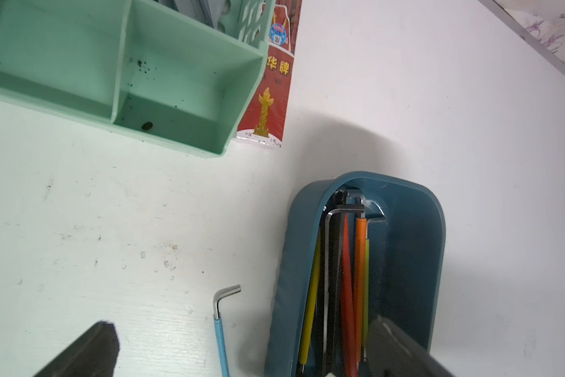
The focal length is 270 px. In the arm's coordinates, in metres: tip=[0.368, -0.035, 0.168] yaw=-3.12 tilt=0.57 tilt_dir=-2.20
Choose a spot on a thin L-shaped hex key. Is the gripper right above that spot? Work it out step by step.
Thin L-shaped hex key: at (222, 342)
Where the gripper would land: (180, 236)
Offset right in the picture ≈ 0.039 m
Offset up in the picture ≈ -0.100 m
Picture right, in the arm's axes = (cos(yaw), sin(yaw)) = (cos(-3.12), sin(-3.12)) = (-1.000, -0.022)
Picture up, in the arm's axes = (-sin(yaw), cos(yaw)) = (0.022, -1.000)
Move = offset right × picture right + offset up × picture up = 0.039 × (-1.000, -0.022) + (-0.100) × (0.022, -1.000) = (-0.041, 0.099) m
New position = tip + move = (0.368, -0.035) + (-0.041, 0.099) = (0.327, 0.064) m
Length of the move = √((-0.041)² + 0.099²) = 0.107 m
Lined up (within 0.02 m)? 0.107 ≥ 0.02, so no
